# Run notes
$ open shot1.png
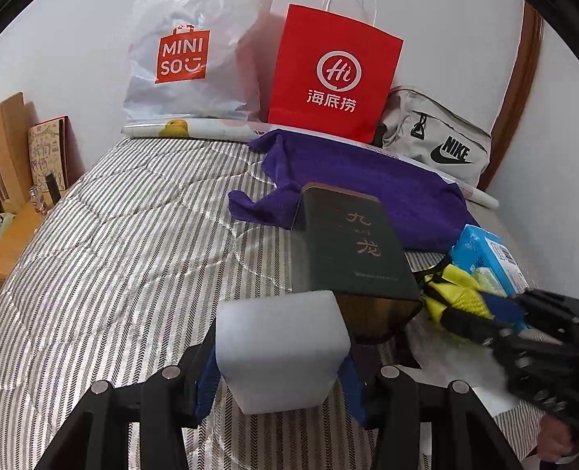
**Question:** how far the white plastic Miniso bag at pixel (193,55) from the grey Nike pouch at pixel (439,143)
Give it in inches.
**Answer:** 20.1 in

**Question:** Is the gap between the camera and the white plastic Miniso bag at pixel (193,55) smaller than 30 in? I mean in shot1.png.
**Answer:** yep

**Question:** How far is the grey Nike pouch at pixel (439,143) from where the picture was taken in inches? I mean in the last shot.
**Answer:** 18.1 in

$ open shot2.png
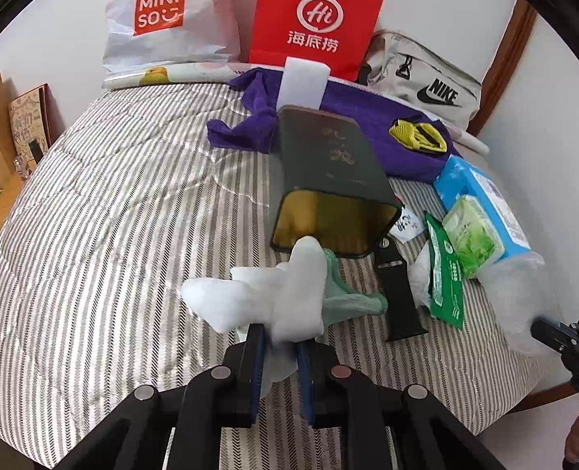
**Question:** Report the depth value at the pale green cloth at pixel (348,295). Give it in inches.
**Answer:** 5.7 in

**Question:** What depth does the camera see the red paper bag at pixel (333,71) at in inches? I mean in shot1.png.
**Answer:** 15.4 in

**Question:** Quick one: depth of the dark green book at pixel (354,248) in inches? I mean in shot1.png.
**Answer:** 6.4 in

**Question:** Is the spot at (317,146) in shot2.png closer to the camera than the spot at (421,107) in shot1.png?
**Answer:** yep

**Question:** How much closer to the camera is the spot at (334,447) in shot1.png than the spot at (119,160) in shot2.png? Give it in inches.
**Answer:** 3.8 in

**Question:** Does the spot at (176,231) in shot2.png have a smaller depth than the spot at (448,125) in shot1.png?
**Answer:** yep

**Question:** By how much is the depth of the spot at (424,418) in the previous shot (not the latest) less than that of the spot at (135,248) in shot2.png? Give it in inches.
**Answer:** 3.9 in

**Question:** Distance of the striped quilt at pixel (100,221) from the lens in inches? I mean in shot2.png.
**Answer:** 6.4 in

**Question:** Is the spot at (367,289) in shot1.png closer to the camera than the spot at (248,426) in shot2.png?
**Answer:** nope

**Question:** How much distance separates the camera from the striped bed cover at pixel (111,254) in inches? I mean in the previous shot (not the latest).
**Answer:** 7.4 in

